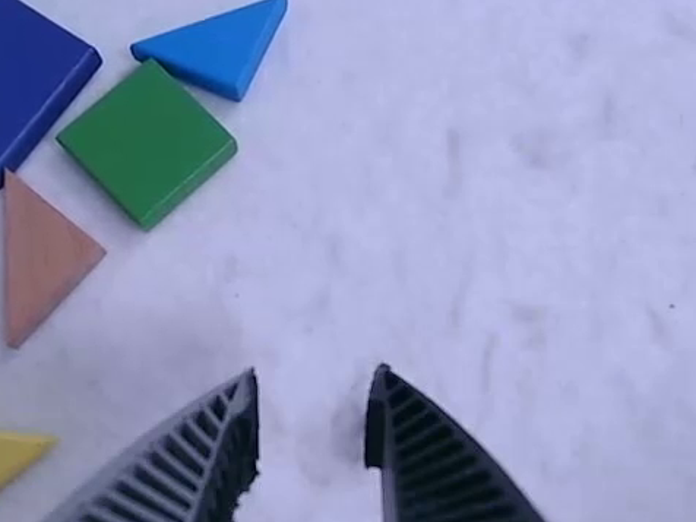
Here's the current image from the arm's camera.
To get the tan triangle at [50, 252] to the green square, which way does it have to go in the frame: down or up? Up.
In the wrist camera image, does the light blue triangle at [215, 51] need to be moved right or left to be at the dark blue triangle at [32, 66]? Left.
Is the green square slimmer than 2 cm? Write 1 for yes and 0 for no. 0
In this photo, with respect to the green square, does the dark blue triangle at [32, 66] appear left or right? Left.
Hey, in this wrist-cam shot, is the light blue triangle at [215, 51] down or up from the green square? Up.
